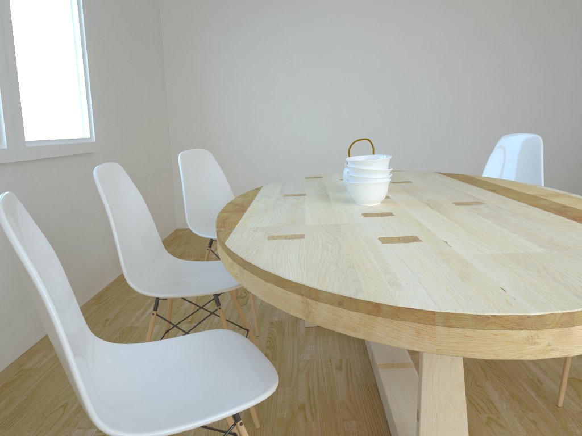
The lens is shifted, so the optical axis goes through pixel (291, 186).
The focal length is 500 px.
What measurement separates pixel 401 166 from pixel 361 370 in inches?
131

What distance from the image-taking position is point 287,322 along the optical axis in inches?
102

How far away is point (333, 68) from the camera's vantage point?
5004 millimetres

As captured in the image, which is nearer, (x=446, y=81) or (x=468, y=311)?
(x=468, y=311)

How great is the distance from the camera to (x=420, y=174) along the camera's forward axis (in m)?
2.55

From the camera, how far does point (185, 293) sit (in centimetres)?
166

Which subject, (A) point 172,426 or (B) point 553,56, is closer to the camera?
(A) point 172,426

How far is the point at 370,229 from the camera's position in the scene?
128cm

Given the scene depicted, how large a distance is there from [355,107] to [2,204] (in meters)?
4.41

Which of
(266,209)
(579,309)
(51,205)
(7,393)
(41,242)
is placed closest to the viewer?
(579,309)

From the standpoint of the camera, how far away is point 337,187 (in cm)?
218

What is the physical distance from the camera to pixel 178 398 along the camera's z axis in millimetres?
1044

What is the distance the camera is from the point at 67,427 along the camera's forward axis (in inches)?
68.7

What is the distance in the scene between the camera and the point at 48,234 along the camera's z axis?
2.65 metres

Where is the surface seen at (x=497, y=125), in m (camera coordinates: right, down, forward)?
(2.06, -0.61, 5.03)

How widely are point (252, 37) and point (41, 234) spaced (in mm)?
4201

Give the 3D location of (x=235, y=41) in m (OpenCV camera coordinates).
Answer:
(-0.55, -1.44, 5.00)

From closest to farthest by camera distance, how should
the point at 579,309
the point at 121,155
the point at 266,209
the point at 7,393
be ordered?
the point at 579,309 → the point at 266,209 → the point at 7,393 → the point at 121,155

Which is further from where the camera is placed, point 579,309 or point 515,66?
point 515,66

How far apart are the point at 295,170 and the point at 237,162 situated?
1.96ft

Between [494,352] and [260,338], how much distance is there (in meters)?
1.82

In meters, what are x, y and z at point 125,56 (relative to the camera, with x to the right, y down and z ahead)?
(-1.29, -1.02, 3.93)

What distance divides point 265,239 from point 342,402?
3.00 feet
